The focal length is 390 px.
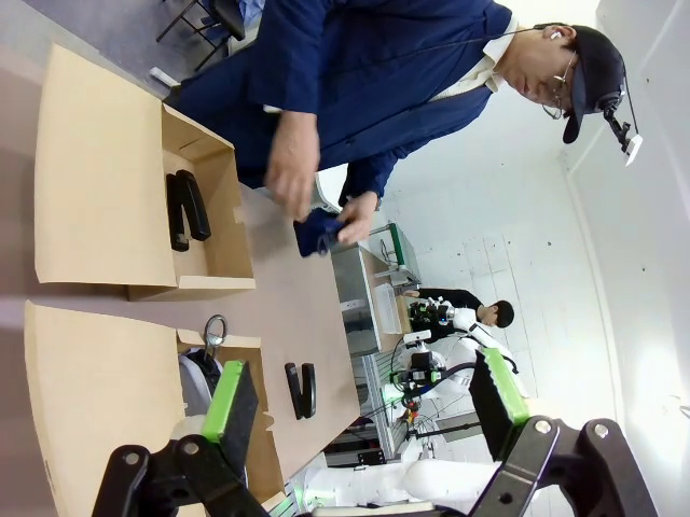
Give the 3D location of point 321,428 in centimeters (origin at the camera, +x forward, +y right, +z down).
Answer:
(86.5, -5.4, 38.6)

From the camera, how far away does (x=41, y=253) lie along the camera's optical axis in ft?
0.78

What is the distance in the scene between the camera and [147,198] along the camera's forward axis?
1.254 feet

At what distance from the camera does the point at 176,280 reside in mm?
404

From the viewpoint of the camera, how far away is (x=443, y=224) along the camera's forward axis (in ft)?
13.03

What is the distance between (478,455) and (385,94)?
10.621 feet

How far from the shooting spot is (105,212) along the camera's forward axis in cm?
31.8

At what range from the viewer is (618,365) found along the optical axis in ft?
9.43

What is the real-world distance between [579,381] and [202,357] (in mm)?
3729

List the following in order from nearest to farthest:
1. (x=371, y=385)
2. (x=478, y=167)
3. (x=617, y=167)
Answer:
(x=371, y=385) → (x=617, y=167) → (x=478, y=167)

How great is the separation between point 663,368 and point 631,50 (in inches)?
90.84

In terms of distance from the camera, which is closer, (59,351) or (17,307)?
(59,351)

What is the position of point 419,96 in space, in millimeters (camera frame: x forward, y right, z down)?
(638, 132, -296)

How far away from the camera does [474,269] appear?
374.3cm

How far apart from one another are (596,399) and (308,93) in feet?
12.42

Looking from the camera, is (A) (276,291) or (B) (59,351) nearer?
(B) (59,351)

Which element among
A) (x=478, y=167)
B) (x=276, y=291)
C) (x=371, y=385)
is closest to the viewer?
(x=276, y=291)

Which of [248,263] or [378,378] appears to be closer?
[248,263]

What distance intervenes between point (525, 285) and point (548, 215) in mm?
776

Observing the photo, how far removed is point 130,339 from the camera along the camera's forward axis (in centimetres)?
31.1

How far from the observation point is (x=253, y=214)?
2.653 ft

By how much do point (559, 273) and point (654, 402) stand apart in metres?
1.61

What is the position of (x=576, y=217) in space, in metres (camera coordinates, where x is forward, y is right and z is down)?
(3.498, 2.363, -0.483)
